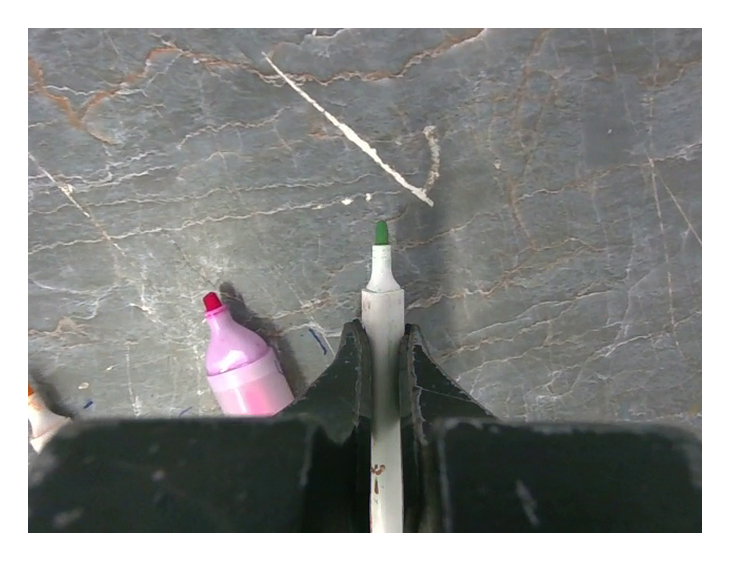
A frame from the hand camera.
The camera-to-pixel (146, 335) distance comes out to 16 cm.
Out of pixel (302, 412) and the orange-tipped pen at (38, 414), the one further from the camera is the orange-tipped pen at (38, 414).
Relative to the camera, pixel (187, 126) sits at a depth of 15 cm.
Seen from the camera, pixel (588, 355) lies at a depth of 16 cm.
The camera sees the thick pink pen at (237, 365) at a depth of 15 cm.
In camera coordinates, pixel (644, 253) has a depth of 15 cm.
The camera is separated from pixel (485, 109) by 14 cm.
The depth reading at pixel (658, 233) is 15 cm.
